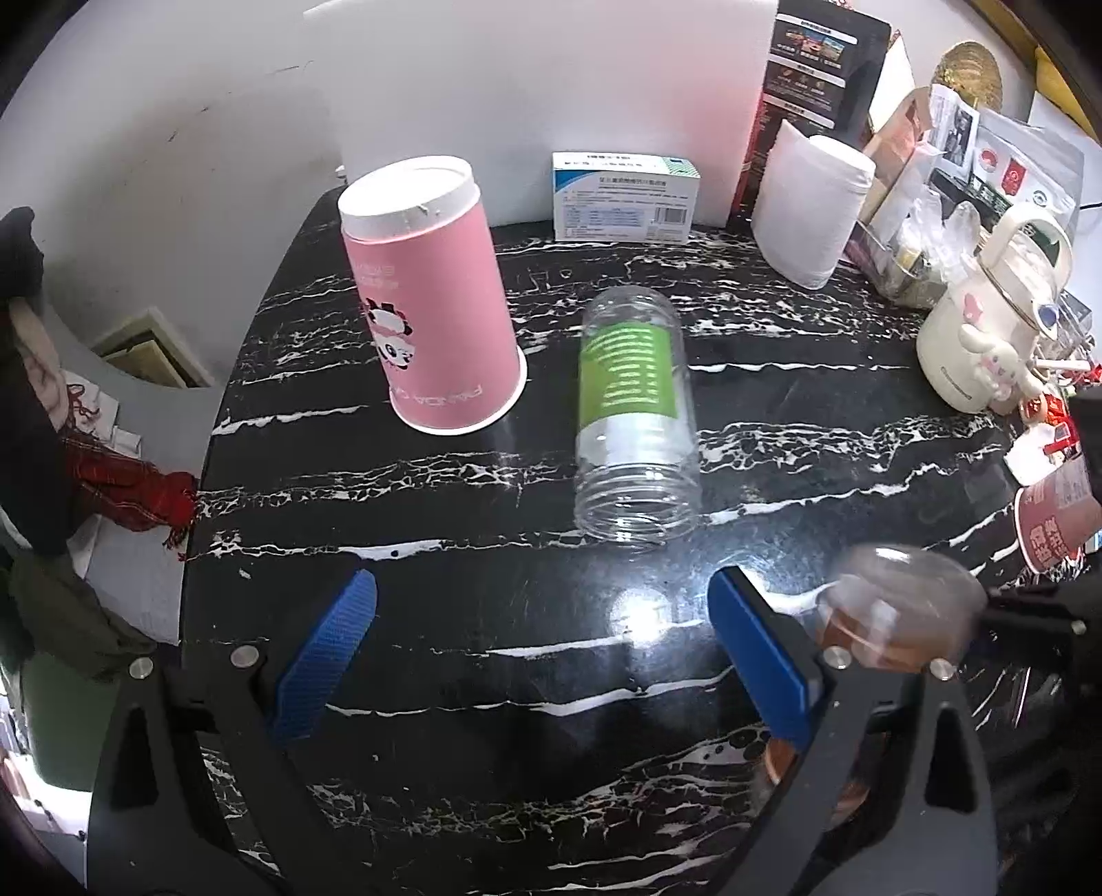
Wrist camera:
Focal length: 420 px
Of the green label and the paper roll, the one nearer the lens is the green label.
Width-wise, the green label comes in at 5 centimetres.
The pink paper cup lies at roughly 17 centimetres from the camera.
